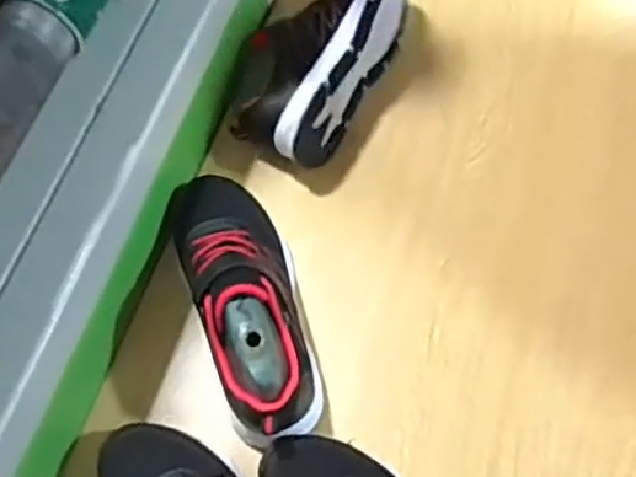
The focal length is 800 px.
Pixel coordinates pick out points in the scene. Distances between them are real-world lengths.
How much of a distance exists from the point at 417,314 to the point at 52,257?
0.309m

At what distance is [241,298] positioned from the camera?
0.600 meters

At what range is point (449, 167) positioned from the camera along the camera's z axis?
0.759 meters

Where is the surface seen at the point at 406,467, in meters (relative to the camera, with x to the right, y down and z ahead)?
(0.070, 0.181, 0.632)

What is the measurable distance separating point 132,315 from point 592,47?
20.79 inches

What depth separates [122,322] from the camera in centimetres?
67.7

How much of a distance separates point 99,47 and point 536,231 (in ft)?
1.394

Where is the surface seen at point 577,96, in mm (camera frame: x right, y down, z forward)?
(260, -142, 784)

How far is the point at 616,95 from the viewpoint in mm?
778

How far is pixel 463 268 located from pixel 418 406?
135 mm

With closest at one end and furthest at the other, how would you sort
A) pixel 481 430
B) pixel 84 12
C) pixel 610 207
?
pixel 84 12 → pixel 481 430 → pixel 610 207

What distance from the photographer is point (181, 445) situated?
62.5 cm

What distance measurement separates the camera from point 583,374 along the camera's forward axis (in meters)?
0.671

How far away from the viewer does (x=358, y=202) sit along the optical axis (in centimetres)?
74.7

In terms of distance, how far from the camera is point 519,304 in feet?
2.307

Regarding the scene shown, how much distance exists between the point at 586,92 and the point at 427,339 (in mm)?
307

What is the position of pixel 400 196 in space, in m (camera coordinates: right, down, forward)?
(0.078, -0.040, 0.749)

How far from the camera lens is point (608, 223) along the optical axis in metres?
0.726

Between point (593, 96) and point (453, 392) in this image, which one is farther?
point (593, 96)

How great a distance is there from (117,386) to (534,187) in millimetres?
418

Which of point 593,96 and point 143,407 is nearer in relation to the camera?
point 143,407

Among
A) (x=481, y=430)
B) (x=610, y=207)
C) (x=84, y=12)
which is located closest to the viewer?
(x=84, y=12)
